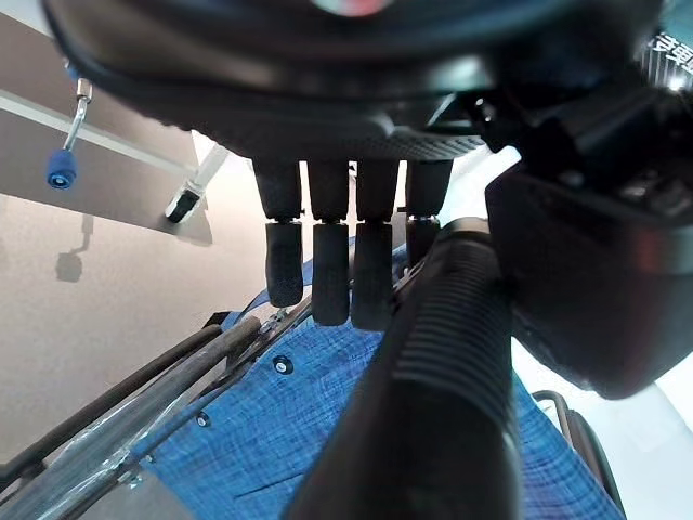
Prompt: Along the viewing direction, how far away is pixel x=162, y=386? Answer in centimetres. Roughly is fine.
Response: 20 cm

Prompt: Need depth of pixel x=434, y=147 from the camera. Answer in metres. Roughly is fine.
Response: 0.08 m

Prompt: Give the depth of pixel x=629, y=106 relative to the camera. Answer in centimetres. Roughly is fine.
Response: 5 cm

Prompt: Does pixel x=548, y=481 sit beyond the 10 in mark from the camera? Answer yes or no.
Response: no

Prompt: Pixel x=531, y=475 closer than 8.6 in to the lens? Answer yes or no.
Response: yes

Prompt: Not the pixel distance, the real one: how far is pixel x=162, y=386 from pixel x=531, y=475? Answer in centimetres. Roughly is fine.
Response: 20 cm

